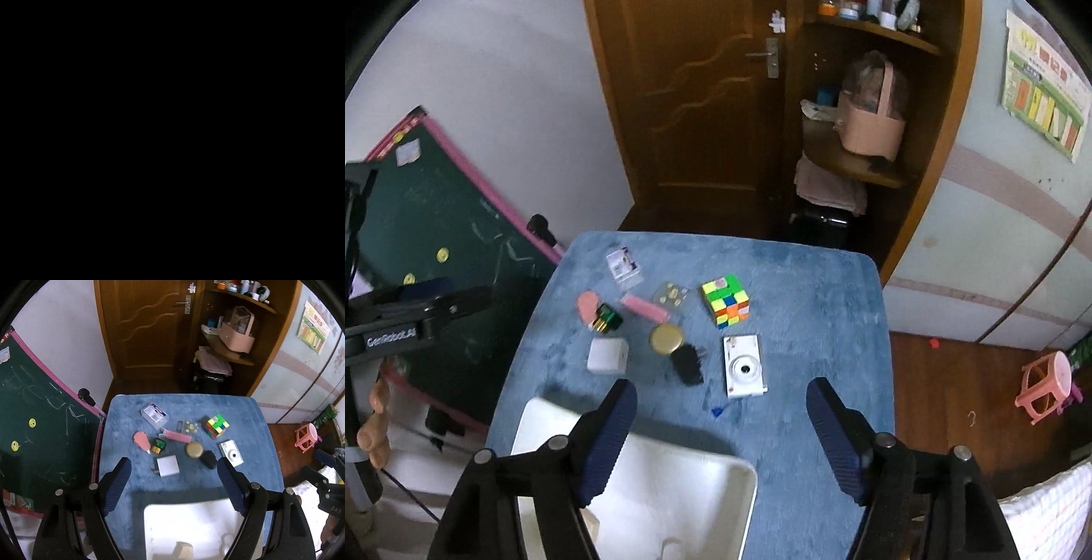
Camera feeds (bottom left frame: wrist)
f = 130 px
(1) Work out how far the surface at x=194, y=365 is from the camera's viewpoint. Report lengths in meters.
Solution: 1.311 m.
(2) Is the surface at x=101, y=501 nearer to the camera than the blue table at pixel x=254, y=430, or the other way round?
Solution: The surface at x=101, y=501.
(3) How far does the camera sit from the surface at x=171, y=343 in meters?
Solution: 1.114 m.
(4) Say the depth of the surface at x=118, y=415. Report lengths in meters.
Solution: 0.457 m.
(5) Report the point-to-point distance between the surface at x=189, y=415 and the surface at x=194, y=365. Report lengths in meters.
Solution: 1.033 m.
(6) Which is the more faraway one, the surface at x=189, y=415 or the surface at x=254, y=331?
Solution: The surface at x=254, y=331.
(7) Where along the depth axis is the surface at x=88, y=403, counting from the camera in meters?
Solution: 0.506 m.
